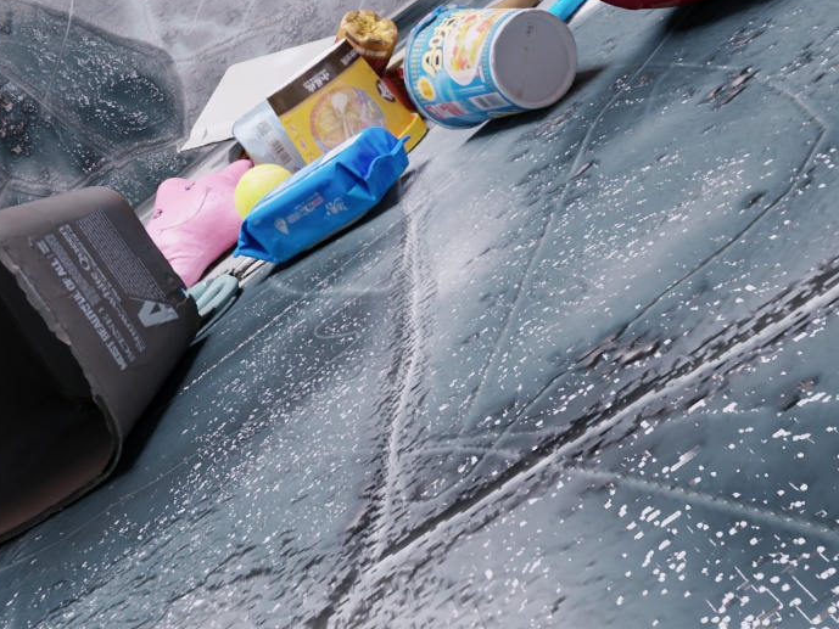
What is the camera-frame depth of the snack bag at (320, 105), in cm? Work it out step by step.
Opposite edges: (256, 162), (375, 74)
Actual size across the view ≈ 15.9 cm
Size in pixels = √((375 − 256)² + (162 − 74)²) = 148 px
Focal length ≈ 1120 px
Distance from the camera = focal length × actual size ÷ size in pixels = 1120 × 15.9 ÷ 148 = 120.3 cm
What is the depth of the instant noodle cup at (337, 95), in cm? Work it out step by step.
Opposite edges: (332, 48), (411, 149)
Actual size across the view ≈ 11.9 cm
Size in pixels = √((411 − 332)² + (149 − 48)²) = 128 px
Distance from the camera = focal length × actual size ÷ size in pixels = 1120 × 11.9 ÷ 128 = 104.1 cm
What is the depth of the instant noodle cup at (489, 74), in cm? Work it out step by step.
Opposite edges: (401, 65), (576, 64)
Actual size across the view ≈ 12.9 cm
Size in pixels = √((576 − 401)² + (65 − 64)²) = 175 px
Distance from the camera = focal length × actual size ÷ size in pixels = 1120 × 12.9 ÷ 175 = 82.6 cm
